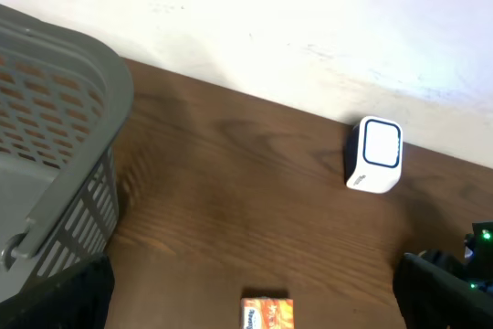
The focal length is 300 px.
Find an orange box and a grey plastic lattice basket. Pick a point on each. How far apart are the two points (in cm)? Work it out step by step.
Orange box: at (268, 313), depth ≈ 40.3 cm
Grey plastic lattice basket: at (45, 87), depth ≈ 29.2 cm
Difference in the image plane ≈ 36.2 cm
Depth difference = 40.3 - 29.2 = 11.1 cm
Distance = sqrt(difference in the image plane^2 + depth difference^2) = sqrt(36.2^2 + 11.1^2) = 37.9 cm
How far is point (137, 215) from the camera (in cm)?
46.0
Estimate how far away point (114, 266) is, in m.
0.42
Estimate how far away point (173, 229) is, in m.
0.46
